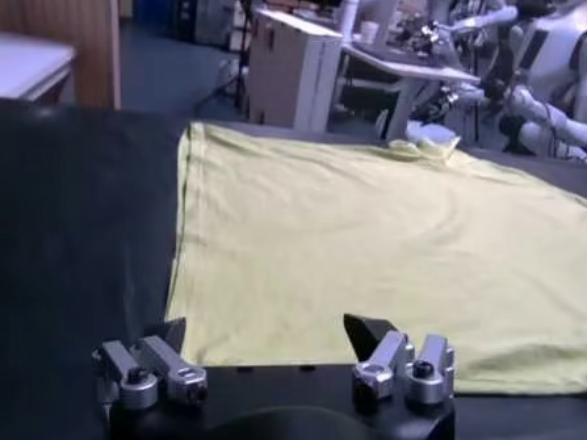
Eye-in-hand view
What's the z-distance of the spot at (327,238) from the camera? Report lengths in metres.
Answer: 0.433 m
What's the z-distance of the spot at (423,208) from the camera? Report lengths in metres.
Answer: 0.539 m
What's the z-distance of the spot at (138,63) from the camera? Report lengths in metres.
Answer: 4.314 m
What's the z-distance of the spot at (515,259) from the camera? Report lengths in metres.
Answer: 0.471 m
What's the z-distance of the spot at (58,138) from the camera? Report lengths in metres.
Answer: 0.525 m
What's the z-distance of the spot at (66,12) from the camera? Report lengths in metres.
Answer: 1.099 m
